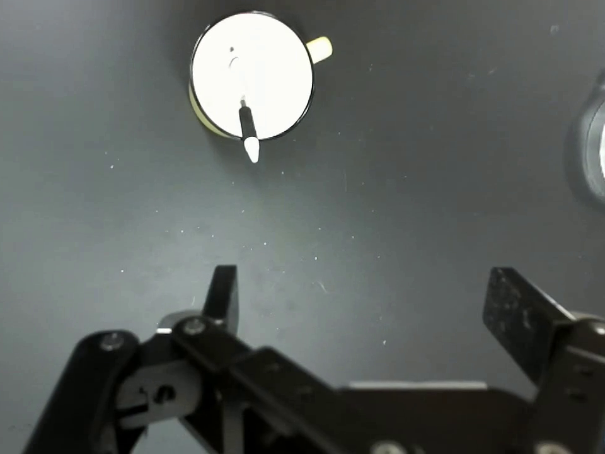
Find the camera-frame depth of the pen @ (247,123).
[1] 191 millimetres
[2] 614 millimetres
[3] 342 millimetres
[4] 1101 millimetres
[3] 342 millimetres
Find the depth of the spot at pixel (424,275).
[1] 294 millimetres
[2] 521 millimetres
[2] 521 millimetres
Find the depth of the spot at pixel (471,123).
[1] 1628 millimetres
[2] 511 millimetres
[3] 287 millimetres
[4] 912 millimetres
[2] 511 millimetres
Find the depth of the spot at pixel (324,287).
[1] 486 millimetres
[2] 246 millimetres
[1] 486 millimetres
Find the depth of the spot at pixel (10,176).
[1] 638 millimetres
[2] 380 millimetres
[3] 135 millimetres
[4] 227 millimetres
[2] 380 millimetres
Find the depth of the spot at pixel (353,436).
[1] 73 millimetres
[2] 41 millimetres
[1] 73 millimetres
